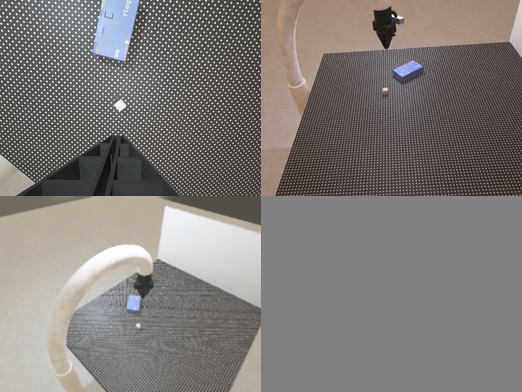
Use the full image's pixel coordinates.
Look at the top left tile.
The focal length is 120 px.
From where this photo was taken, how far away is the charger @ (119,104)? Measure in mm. around 317 mm
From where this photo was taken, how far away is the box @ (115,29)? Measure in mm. around 276 mm
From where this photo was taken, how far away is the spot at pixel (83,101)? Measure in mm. around 335 mm
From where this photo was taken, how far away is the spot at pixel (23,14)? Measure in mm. around 294 mm
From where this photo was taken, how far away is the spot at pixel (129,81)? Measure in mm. around 327 mm
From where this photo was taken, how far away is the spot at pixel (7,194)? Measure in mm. around 1114 mm
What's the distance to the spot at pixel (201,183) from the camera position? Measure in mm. around 389 mm
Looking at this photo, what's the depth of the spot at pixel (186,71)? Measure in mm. around 324 mm
